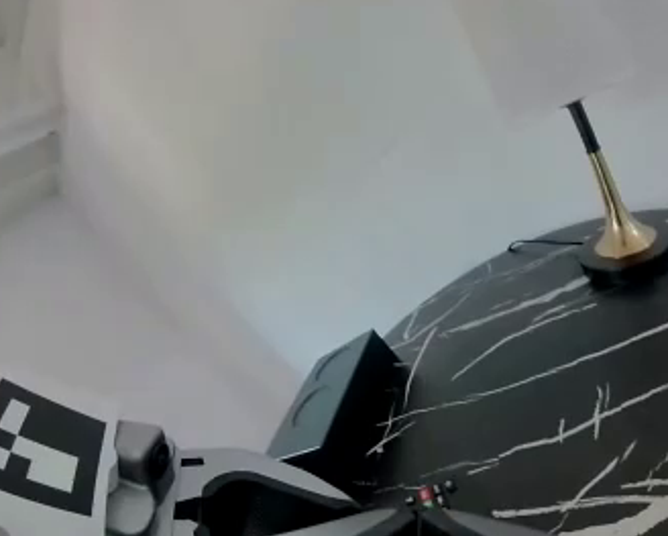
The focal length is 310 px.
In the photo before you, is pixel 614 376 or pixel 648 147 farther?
pixel 648 147

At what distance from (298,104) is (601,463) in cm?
75.7

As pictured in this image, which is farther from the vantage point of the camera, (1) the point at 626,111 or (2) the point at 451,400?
(1) the point at 626,111

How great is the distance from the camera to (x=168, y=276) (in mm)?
1244

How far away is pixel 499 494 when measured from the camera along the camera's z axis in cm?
17.3

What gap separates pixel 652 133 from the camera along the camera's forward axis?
0.340 m

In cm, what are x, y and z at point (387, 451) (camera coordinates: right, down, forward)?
(5.6, 21.6, 32.1)

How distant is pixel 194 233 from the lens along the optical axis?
3.369 feet

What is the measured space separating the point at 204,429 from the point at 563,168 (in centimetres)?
161.7

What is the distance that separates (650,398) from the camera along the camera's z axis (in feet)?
0.452

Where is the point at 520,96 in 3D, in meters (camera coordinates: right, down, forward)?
(0.186, -0.201, 0.296)

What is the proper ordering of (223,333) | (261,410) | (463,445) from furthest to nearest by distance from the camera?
(261,410), (223,333), (463,445)

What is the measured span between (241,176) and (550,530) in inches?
35.18

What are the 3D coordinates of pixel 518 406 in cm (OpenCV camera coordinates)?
(17.3, 12.7, 23.6)

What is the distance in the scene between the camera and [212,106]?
0.766 metres

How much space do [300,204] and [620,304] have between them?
682 mm

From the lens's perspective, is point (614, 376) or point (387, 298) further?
point (387, 298)

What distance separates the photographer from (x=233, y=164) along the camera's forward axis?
32.22 inches

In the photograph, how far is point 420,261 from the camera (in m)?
0.685

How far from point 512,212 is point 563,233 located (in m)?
0.106

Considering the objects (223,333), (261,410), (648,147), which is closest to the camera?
(648,147)

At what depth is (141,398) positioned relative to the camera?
1247 millimetres

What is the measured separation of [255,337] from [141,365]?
620 millimetres
